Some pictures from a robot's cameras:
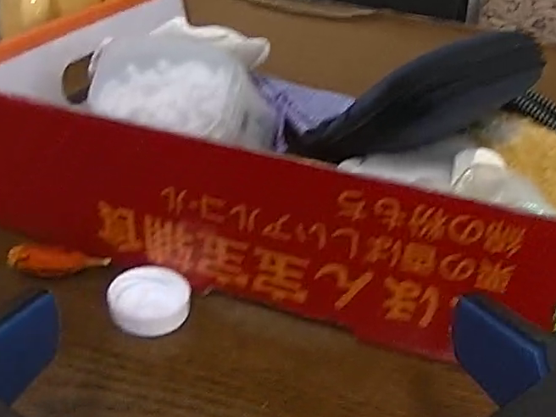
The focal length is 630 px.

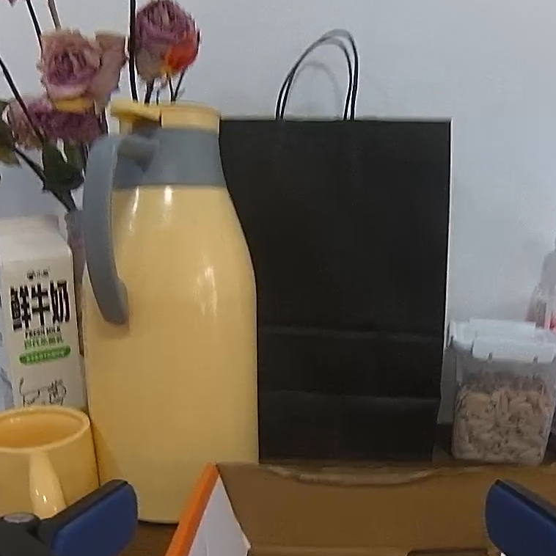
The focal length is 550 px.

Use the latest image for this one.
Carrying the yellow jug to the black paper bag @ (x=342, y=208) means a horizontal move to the right in the frame.
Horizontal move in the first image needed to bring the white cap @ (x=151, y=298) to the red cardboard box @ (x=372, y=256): right.
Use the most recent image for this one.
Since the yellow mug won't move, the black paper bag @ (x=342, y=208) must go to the left in the image to meet it.
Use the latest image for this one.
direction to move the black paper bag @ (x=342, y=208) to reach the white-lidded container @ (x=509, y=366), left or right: right
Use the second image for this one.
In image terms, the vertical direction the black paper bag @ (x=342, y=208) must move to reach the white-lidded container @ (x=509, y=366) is down.
